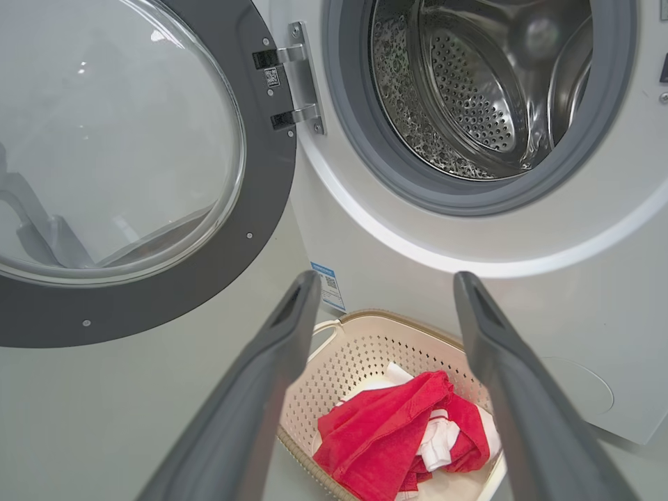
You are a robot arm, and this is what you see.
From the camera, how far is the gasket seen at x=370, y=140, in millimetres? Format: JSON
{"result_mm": 464}
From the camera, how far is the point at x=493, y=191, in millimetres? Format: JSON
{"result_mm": 363}
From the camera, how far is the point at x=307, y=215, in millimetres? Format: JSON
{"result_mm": 576}
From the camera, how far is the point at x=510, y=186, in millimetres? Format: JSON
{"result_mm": 346}
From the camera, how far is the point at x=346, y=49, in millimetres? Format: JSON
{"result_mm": 420}
